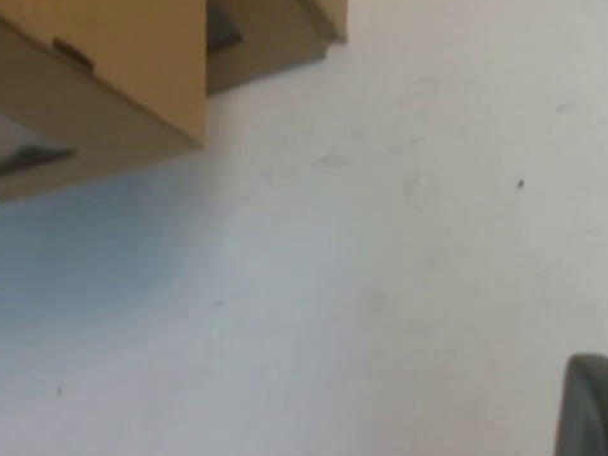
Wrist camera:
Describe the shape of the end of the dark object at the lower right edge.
Its visible upper end is rounded.
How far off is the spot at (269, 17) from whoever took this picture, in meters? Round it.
0.49
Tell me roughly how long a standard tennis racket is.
A standard adult tennis racket is about 27 inches, or 69 centimetres, long.
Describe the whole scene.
A pale, scuffed surface with a few small dark specks fills most of the view. Brown cardboard pieces that look like boxes reach in from the upper left, with a soft bluish shadow below them. The rounded end of a dark grey object, probably part of the gripper, shows in the lower right corner.
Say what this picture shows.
It shows a mostly bare white surface with brown cardboard at the upper left and part of a dark grey object at the lower right edge.
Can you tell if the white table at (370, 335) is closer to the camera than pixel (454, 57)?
Yep
